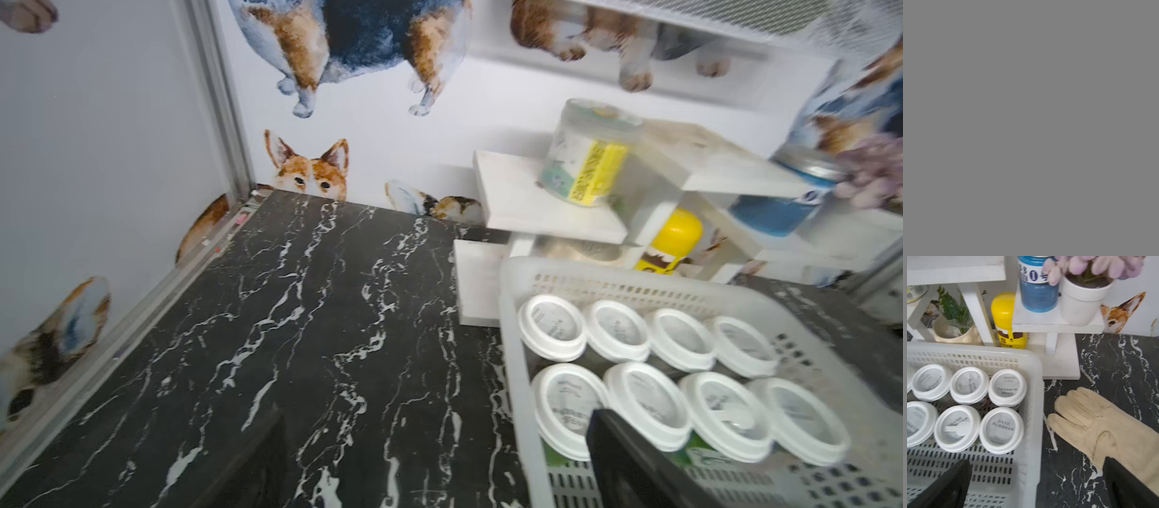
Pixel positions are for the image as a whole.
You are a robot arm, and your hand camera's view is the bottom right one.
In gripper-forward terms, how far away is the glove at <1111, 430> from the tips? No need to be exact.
Close to 7 in.
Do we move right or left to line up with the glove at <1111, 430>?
Right, I think.
